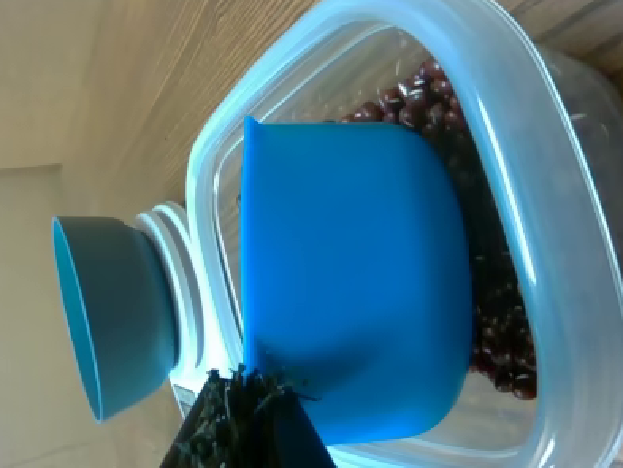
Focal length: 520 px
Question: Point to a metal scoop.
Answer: I can't spot any metal scoop.

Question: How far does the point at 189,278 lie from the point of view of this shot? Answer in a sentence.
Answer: The point at 189,278 has a depth from the camera of 0.369 m.

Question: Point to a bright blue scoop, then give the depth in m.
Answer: 354,284, 0.108 m

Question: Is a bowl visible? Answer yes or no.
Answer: Yes.

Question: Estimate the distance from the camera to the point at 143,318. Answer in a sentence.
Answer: The estimated depth of the point at 143,318 from the camera is 0.354 m.

